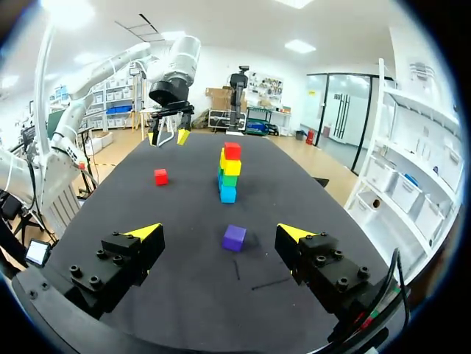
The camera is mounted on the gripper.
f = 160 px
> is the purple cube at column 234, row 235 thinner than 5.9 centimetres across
yes
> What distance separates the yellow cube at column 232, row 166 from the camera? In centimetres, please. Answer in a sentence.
In this image, the depth of the yellow cube at column 232, row 166 is roughly 32.1 centimetres.
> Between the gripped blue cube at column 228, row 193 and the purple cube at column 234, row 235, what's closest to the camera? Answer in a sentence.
The nearer to the camera, of the gripped blue cube at column 228, row 193 and the purple cube at column 234, row 235, is the purple cube.
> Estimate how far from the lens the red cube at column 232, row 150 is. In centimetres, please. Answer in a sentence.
Relative to the camera, the red cube at column 232, row 150 sits at a depth of 31.7 centimetres.
